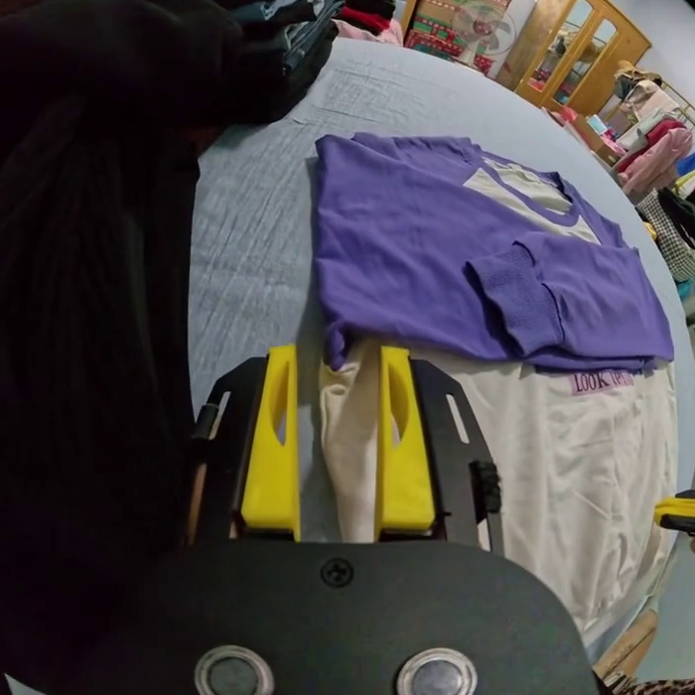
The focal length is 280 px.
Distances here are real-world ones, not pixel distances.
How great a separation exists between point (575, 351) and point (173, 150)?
404mm

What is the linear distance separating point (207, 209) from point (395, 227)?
16.5cm

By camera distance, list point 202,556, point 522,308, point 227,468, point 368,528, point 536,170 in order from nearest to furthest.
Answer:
point 202,556 → point 227,468 → point 368,528 → point 522,308 → point 536,170

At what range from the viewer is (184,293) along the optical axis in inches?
6.95

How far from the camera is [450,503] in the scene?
6.3cm

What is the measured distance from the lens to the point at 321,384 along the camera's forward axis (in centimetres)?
17.9

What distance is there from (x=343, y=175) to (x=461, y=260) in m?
0.131

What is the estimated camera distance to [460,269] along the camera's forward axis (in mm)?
225

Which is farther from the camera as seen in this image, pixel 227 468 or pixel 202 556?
pixel 227 468

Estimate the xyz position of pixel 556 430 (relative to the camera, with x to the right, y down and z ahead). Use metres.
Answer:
(0.189, 0.073, 0.207)

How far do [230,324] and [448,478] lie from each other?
167mm

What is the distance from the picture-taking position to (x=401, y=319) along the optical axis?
179 mm

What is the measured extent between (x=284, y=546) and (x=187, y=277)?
0.643ft

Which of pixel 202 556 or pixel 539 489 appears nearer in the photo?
pixel 202 556

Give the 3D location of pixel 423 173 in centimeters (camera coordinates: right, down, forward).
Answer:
(8.0, -18.0, 25.4)

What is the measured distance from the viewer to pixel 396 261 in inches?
8.41

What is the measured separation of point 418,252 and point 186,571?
24.0 centimetres

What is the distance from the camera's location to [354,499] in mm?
158

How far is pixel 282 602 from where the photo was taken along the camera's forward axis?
0.126 feet

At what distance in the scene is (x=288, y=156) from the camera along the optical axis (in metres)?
0.247

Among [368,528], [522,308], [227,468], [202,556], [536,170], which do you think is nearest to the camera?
[202,556]

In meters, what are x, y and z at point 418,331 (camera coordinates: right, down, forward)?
(0.046, -0.011, 0.180)

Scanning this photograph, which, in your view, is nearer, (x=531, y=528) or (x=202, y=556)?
(x=202, y=556)
